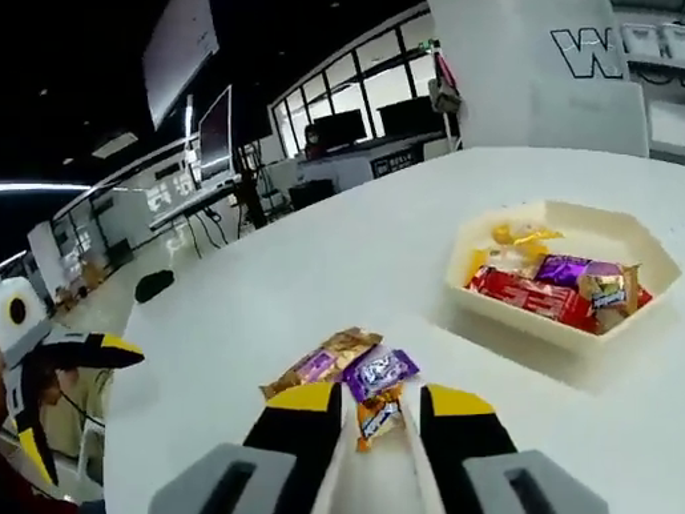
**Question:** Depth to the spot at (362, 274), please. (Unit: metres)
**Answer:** 0.299 m

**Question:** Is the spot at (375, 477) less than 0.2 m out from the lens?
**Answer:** yes

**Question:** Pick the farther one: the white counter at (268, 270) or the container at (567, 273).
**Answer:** the white counter

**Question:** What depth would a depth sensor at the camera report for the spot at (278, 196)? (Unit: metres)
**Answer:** 4.420 m

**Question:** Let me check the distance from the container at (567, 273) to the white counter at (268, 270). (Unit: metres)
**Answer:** 0.353 m

